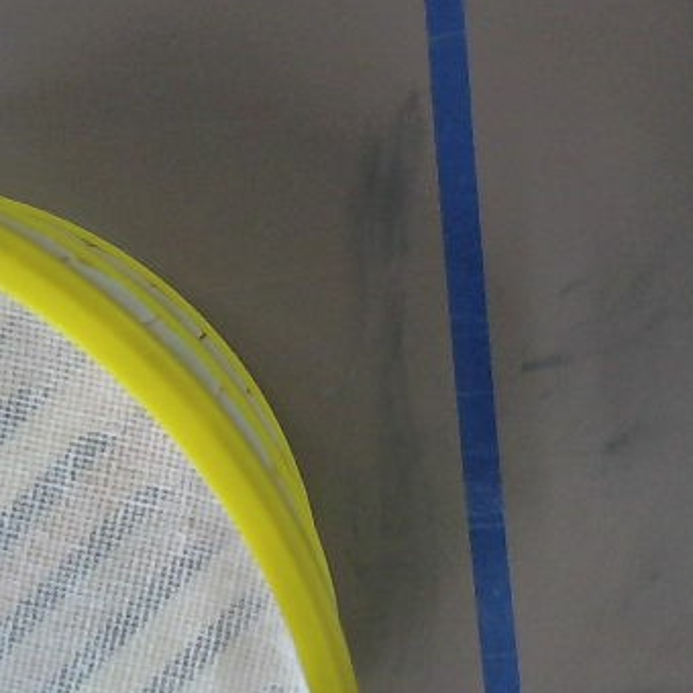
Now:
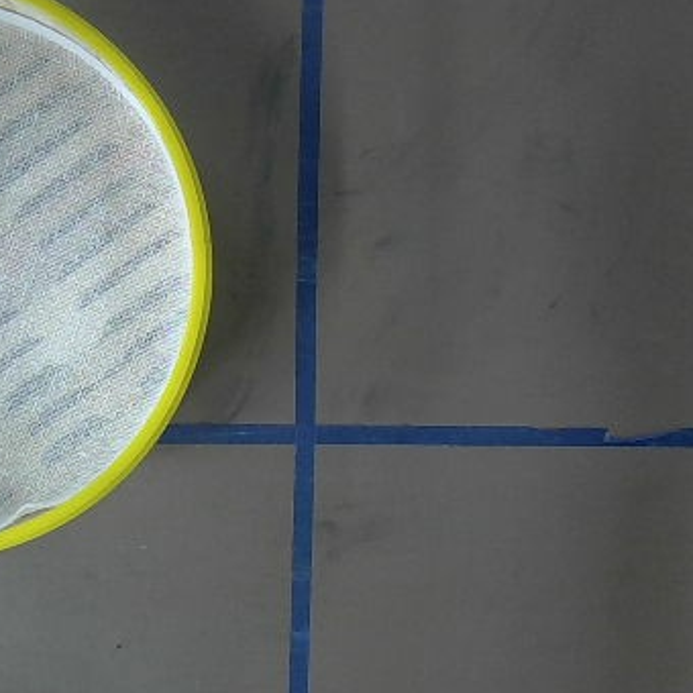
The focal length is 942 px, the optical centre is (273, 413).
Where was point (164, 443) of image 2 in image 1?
out of view
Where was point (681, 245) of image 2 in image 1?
out of view
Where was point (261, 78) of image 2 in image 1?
[364, 179]
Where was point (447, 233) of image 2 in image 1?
out of view
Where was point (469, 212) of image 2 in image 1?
out of view
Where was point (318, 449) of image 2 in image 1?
out of view
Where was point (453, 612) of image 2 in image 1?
out of view
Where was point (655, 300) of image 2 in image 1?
out of view
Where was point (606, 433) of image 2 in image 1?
out of view
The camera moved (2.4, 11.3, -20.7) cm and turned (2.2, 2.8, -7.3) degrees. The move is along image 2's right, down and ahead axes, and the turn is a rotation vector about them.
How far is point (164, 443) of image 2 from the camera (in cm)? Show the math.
Same point in image 1: out of view, so can't triangulate
Estimated depth ≈ 46.9 cm
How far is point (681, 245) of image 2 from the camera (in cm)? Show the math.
Same point in image 1: out of view, so can't triangulate
Estimated depth ≈ 47.1 cm
